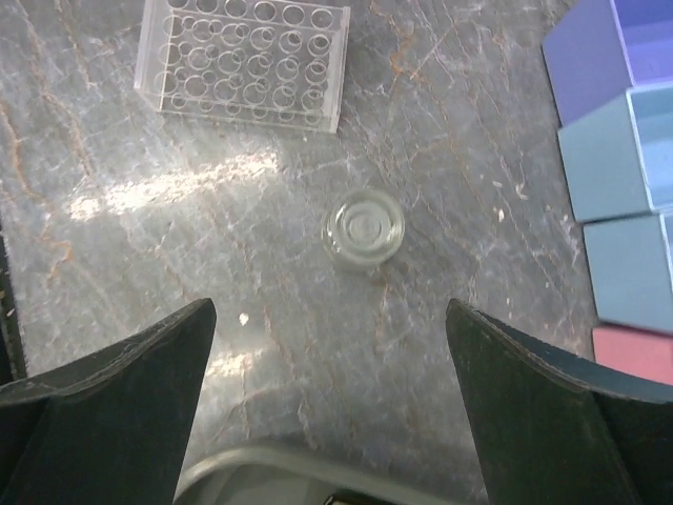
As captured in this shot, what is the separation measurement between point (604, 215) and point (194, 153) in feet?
0.944

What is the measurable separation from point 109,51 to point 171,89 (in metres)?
0.054

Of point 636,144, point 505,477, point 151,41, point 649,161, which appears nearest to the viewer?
point 505,477

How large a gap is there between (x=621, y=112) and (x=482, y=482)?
0.866ft

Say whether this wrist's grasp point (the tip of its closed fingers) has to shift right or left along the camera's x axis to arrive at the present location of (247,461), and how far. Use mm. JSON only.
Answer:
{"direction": "left", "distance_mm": 46}

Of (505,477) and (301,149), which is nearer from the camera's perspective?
(505,477)

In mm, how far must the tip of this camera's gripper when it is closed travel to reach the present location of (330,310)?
146

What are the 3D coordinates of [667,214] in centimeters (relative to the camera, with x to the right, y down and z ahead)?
(19.3, -2.3, 23.6)

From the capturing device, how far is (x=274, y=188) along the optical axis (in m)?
0.295

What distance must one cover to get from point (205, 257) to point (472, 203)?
19.8cm

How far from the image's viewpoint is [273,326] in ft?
0.953

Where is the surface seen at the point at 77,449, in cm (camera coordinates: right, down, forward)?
(-4.5, 3.4, 7.1)

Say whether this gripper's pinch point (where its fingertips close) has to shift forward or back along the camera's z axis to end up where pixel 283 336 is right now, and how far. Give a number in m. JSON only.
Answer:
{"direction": "forward", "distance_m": 0.141}

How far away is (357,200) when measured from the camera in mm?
214

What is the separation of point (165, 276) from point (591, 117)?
12.13 inches

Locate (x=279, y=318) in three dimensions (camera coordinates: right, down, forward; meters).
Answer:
(-0.039, 0.046, 0.291)

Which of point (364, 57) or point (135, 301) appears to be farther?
point (364, 57)

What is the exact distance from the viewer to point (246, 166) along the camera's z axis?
0.295 meters

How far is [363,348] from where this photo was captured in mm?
294

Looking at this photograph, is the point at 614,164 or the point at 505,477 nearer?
the point at 505,477

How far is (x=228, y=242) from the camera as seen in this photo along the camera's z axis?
29.1cm

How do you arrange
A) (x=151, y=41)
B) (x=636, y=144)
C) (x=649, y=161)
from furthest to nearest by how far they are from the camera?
(x=649, y=161) → (x=151, y=41) → (x=636, y=144)

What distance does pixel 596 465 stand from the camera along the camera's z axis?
2.58 inches

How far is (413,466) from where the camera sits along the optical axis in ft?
0.958

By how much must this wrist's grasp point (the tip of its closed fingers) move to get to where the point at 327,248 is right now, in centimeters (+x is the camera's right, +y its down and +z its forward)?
(-0.3, -2.4, 14.7)

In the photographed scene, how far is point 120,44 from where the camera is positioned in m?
0.293

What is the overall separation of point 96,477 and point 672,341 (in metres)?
0.292
